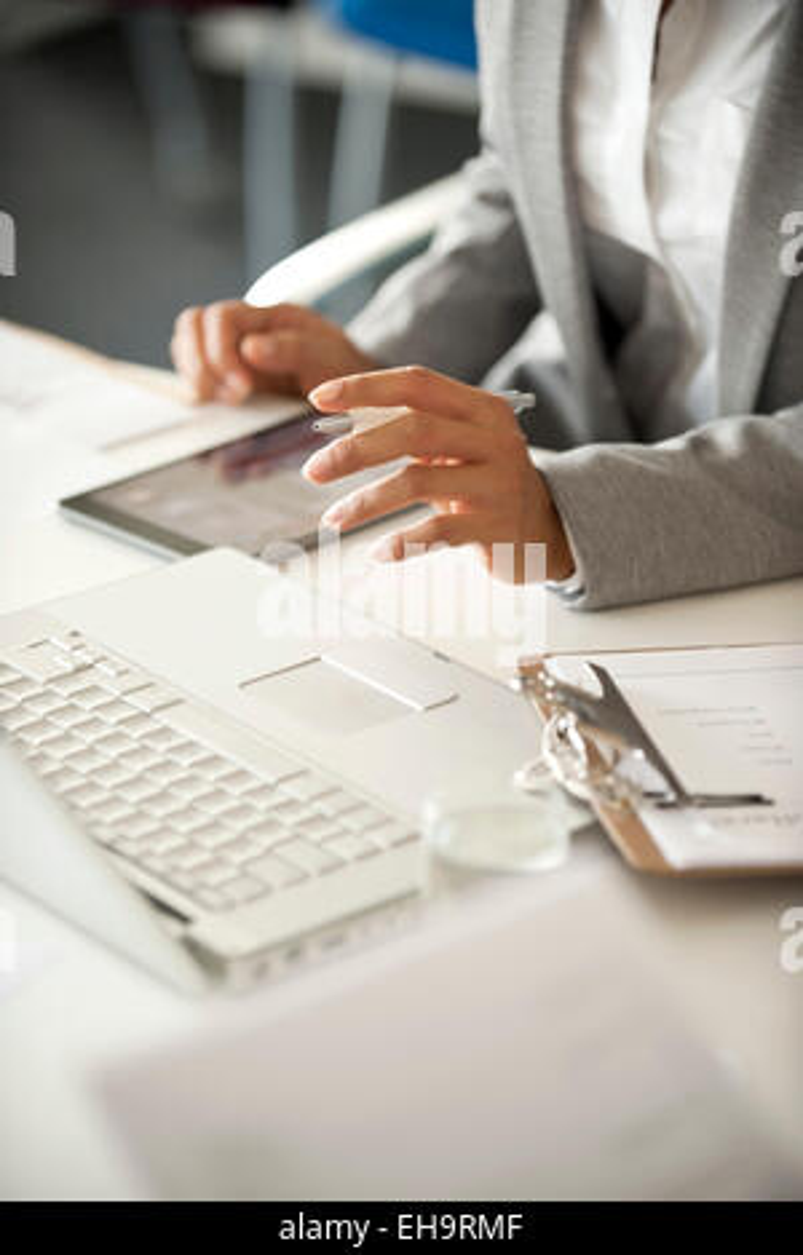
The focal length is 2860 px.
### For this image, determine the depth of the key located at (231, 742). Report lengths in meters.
1.40 metres.

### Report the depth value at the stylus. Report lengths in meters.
1.53 metres.

